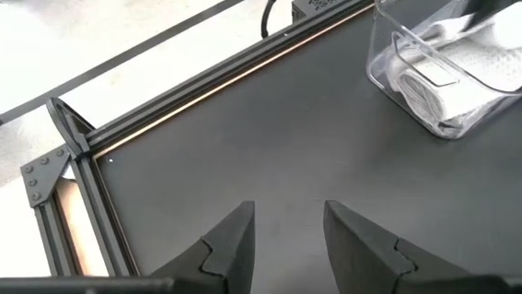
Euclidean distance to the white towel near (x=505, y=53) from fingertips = 36.3 centimetres
